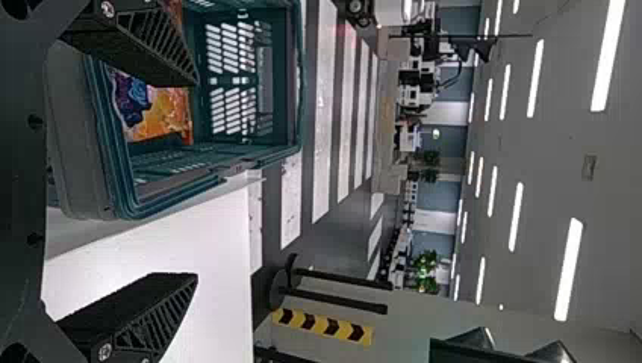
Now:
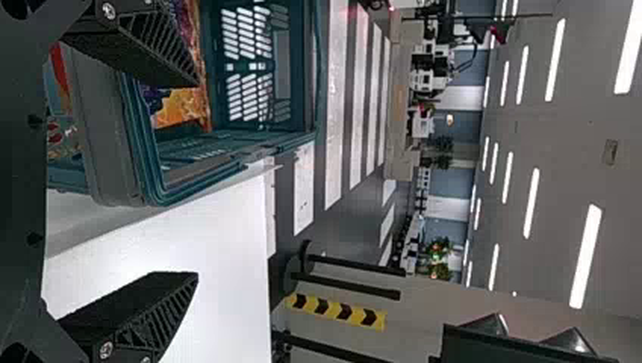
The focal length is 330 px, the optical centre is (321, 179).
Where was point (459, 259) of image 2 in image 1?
[447, 272]
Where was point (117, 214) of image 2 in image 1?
[90, 227]
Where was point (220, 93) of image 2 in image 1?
[203, 106]
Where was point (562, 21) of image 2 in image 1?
[541, 42]
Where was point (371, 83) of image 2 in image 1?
[359, 98]
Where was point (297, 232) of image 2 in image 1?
[284, 245]
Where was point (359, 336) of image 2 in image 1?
[346, 352]
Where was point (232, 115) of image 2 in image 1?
[215, 129]
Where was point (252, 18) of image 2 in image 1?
[235, 34]
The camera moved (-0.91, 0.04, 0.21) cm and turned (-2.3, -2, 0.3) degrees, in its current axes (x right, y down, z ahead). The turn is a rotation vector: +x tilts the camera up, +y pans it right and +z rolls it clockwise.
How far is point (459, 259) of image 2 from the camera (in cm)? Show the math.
In image 1: (447, 272)
Lens distortion: small
Corrected for the turn = (447, 272) rotated by (2.3, 2, -0.3) degrees = (459, 258)
Shift in y = 258 - 259 = -1 px, too small to triangulate
Depth: about 1378.4 cm
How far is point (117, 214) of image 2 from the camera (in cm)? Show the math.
In image 1: (90, 227)
Lens distortion: small
Corrected for the turn = (90, 227) rotated by (2.3, 2, -0.3) degrees = (108, 214)
Shift in x = 108 - 117 = -9 px, too small to triangulate
Depth: about 35.4 cm
